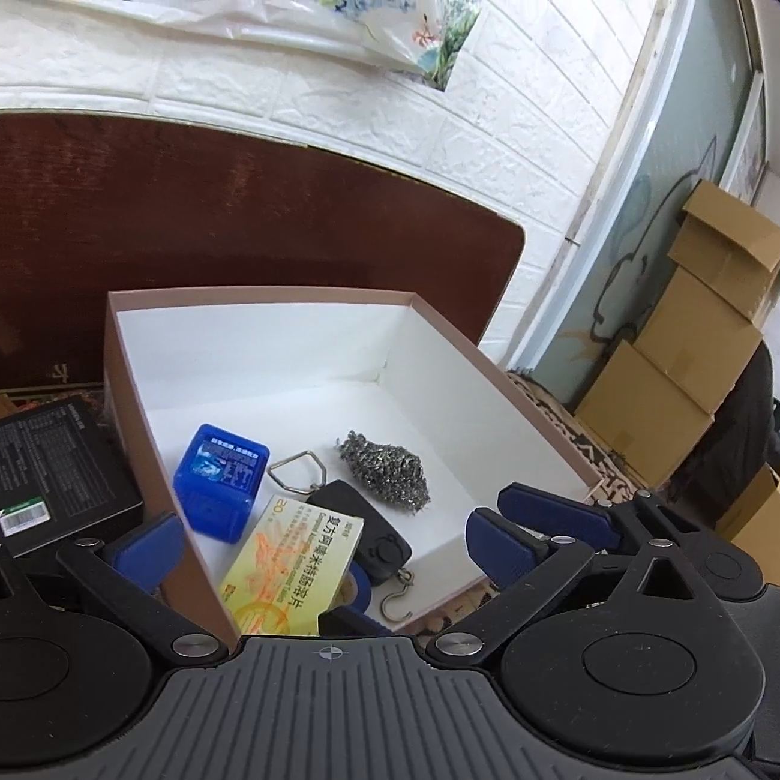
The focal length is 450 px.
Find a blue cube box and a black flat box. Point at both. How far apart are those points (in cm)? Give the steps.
Blue cube box: pixel (219, 480), depth ≈ 27.7 cm
Black flat box: pixel (45, 474), depth ≈ 22.0 cm
Offset across the image ≈ 9.4 cm
Depth offset = 27.7 - 22.0 = 5.7 cm
Total distance = √(offset across the image² + depth offset²) = √(9.4² + 5.7²) = 11.0 cm
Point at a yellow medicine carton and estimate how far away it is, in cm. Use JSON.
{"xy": [291, 570], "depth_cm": 26.2}
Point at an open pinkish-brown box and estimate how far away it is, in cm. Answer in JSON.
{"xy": [449, 390], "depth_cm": 43.0}
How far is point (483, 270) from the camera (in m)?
0.54
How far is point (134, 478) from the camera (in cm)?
24.4
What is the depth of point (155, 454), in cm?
19.2
